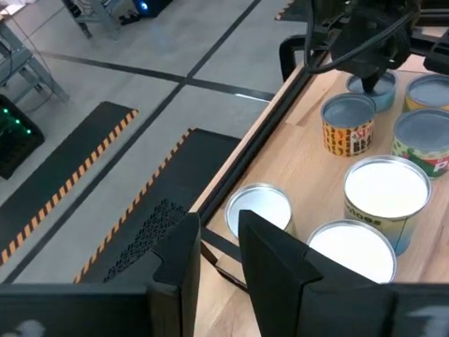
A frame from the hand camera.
Horizontally, the cans at x=386, y=191 is offset from the gripper to the right.
Measured from the camera, the cans at x=386, y=191 is 273 millimetres away.
